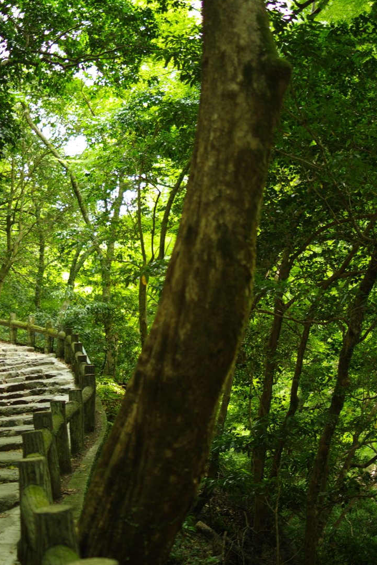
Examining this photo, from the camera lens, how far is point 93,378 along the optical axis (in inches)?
310

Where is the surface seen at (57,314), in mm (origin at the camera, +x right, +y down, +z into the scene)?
(-4367, 1053, 18127)

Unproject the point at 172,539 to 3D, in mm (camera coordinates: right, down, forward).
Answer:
(-75, 1158, 2493)

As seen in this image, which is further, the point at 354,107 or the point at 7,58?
the point at 7,58

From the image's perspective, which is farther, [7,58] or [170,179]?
[170,179]

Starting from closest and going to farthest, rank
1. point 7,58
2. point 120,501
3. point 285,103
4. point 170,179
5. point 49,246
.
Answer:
point 120,501
point 285,103
point 7,58
point 170,179
point 49,246

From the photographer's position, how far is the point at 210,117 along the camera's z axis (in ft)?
8.71

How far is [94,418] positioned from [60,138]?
13.7 m

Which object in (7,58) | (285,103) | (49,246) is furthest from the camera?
(49,246)

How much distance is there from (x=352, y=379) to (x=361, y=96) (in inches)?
199

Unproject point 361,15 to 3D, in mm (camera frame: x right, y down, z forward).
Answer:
(2045, -3171, 6574)

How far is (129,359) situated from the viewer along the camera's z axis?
579 inches

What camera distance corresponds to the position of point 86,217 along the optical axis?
16.5m

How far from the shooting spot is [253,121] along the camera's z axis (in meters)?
2.62

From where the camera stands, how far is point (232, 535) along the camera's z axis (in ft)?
29.0

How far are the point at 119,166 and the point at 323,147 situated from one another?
787 centimetres

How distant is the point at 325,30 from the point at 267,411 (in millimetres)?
5451

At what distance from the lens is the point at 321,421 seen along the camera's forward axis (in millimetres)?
5684

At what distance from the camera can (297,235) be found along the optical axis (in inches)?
268

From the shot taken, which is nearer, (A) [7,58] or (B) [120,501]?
(B) [120,501]

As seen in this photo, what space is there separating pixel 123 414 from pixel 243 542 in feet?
21.0

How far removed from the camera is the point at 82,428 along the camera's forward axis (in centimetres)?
674

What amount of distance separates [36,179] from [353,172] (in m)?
17.0
